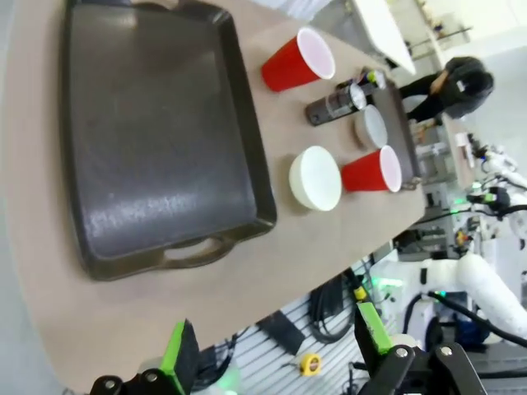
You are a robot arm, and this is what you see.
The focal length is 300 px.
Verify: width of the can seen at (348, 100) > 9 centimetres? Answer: Nope
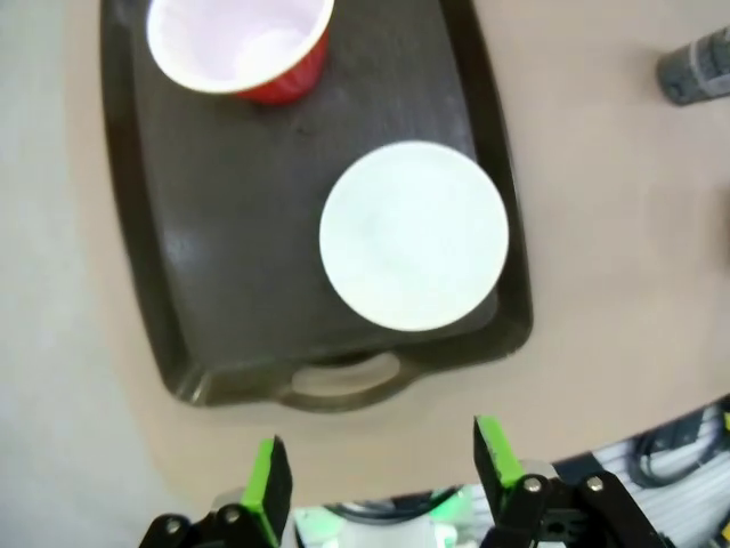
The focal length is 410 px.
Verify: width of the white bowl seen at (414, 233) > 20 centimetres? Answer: Nope
